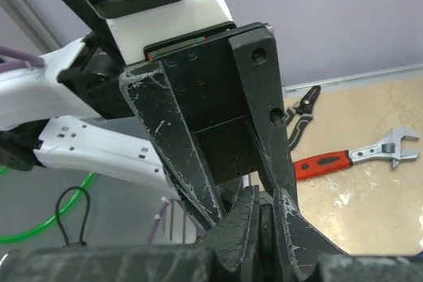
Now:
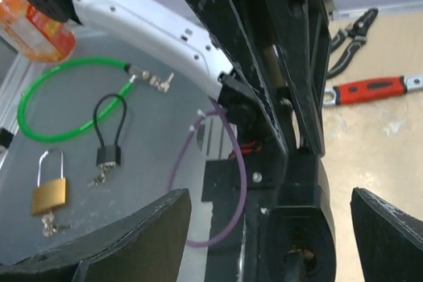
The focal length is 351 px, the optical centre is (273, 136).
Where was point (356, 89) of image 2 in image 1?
[308, 166]
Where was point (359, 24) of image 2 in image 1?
[305, 101]
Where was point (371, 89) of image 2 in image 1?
[321, 165]
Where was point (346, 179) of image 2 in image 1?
hidden
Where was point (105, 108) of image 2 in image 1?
[68, 201]
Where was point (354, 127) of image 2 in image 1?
[309, 202]
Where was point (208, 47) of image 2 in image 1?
hidden
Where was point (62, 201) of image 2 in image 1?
out of view
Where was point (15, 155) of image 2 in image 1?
out of view
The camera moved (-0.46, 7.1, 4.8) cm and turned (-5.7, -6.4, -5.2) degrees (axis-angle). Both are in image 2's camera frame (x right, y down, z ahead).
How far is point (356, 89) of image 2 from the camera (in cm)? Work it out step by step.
Same point in image 1: (308, 166)
Lens distortion: small
With the camera's turn undone = (308, 166) rotated by (5.7, 6.4, 5.2) degrees = (347, 136)
Disparity in y = 136 - 89 = 47 px
Pixels from centre = 136 - 136 = 0 px
Depth = (focal length · move down - pixels from centre · move ahead) / disparity = (351 · 7.1 - 0 · 4.8) / 47 = (2492.1 - 0) / 47 = 2492.1 / 47 = 53.0 cm
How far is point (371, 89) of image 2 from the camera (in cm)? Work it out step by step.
Same point in image 1: (321, 165)
Lens distortion: small
With the camera's turn undone = (321, 165) rotated by (5.7, 6.4, 5.2) degrees = (360, 136)
Disparity in y = 136 - 89 = 47 px
Pixels from centre = 136 - 136 = 0 px
Depth = (focal length · move down - pixels from centre · move ahead) / disparity = (351 · 7.1 - 0 · 4.8) / 47 = (2492.1 - 0) / 47 = 2492.1 / 47 = 53.0 cm
